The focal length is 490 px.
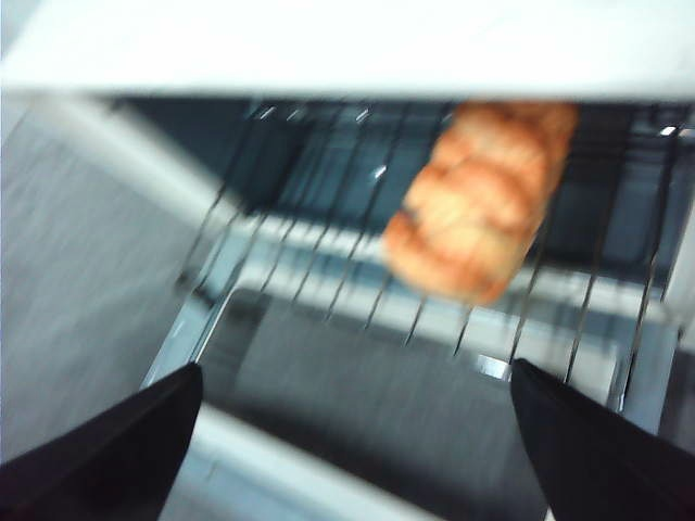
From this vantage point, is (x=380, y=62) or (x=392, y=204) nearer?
(x=380, y=62)

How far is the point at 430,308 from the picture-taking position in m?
0.315

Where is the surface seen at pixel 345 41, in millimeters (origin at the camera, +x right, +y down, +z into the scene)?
(-3, -61, 138)

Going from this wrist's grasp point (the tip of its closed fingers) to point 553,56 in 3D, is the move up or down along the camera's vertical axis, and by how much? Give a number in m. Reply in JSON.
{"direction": "up", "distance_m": 0.074}

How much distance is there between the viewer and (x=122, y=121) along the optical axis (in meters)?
0.264

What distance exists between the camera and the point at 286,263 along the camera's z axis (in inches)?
14.79

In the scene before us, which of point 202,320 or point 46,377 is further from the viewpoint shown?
point 46,377

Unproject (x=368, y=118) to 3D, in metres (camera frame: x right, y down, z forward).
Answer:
(0.009, -0.103, 0.358)

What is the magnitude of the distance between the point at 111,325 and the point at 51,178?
0.827 feet

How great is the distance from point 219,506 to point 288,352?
105 mm

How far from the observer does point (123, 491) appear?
0.290ft

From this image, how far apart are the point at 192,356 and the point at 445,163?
10.37 inches

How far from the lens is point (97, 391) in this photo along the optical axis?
0.401 meters

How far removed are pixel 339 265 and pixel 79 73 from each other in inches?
8.02

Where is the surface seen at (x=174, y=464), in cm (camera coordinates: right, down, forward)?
(-4.0, 4.5, 10.7)

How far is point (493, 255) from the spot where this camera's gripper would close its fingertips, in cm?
9.2

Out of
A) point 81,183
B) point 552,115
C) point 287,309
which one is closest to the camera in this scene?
point 552,115

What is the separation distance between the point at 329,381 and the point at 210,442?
96 millimetres

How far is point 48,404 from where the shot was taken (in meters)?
0.417

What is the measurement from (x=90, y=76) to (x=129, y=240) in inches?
11.82

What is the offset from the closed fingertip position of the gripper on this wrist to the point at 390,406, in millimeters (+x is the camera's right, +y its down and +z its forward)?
(20, 61, 176)

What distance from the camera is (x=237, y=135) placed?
0.338 metres

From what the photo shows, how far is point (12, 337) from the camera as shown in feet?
1.557

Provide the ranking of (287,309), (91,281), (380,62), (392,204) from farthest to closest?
(91,281) → (287,309) → (392,204) → (380,62)

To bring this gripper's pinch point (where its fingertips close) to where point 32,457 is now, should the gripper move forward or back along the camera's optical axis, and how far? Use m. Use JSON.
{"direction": "back", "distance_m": 0.044}

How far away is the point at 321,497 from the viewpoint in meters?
0.292
